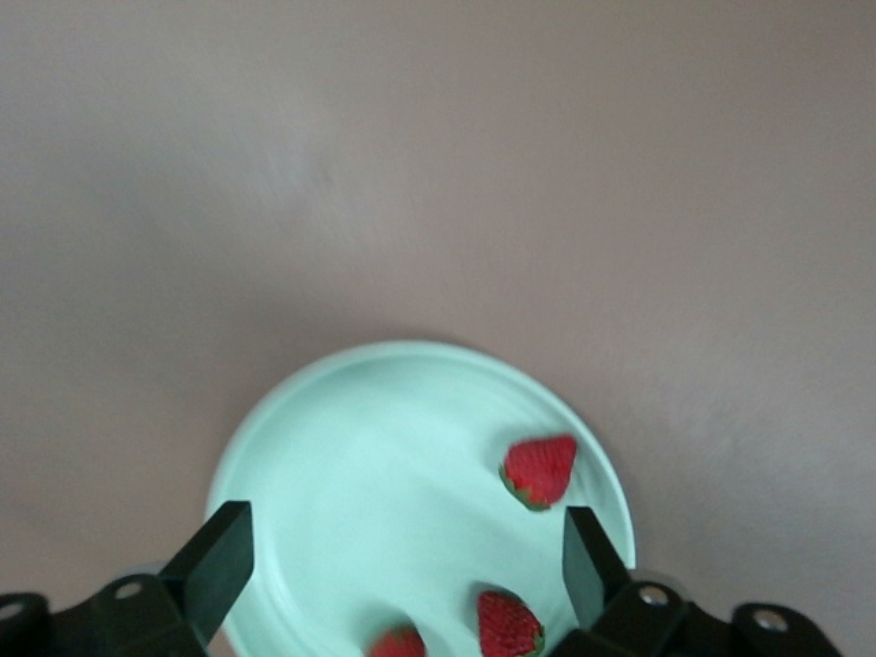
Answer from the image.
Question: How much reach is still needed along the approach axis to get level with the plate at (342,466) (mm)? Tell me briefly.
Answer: About 101 mm along the axis.

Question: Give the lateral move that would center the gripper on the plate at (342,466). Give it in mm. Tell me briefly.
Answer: 40 mm to the left, roughly.

